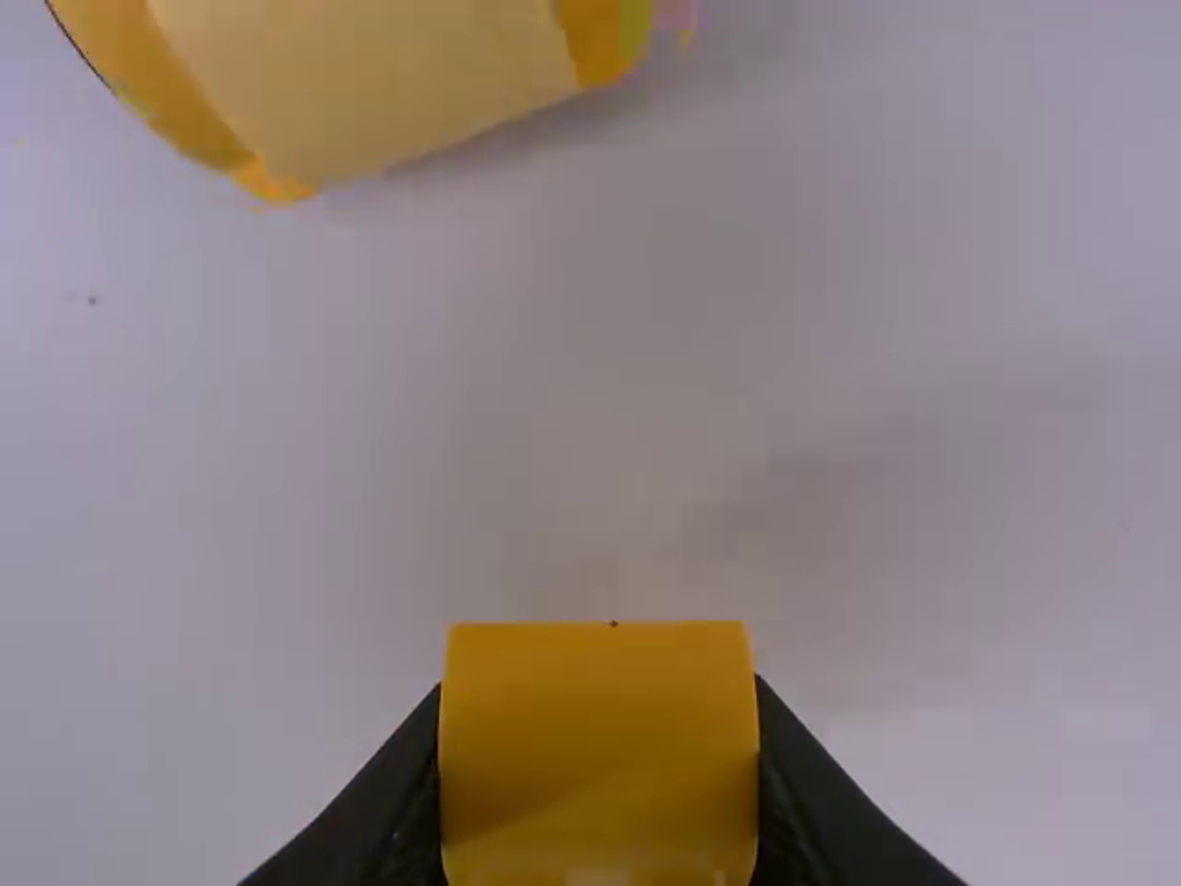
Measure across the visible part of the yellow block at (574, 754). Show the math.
True size ≈ 3.3 cm
Edges: (440, 754), (757, 754)
Size in the image = 757 - 440 = 317 px
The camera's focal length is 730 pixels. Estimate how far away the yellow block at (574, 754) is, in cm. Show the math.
Distance = focal length · true size / size in the image = 730 · 3.3 / 317 = 7.6 cm
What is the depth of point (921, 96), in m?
0.10
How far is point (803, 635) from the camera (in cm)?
13.5
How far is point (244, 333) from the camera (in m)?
0.11
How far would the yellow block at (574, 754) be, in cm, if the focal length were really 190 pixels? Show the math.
Distance = focal length · true size / size in the image = 190 · 3.3 / 317 = 2.0 cm
